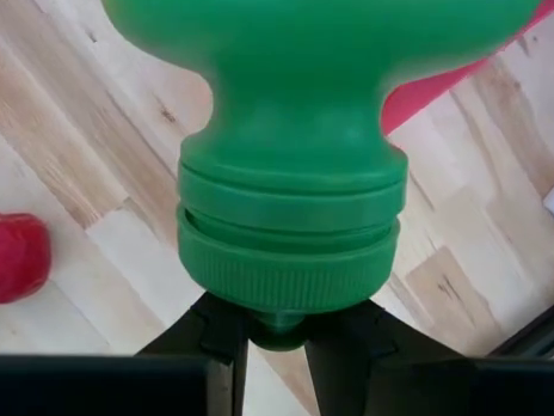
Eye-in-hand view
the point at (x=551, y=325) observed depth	35 cm
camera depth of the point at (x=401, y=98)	25 cm
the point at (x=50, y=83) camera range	26 cm
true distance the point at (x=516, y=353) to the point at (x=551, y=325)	4 cm
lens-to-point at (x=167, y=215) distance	29 cm
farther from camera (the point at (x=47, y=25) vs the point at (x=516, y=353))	the point at (x=516, y=353)
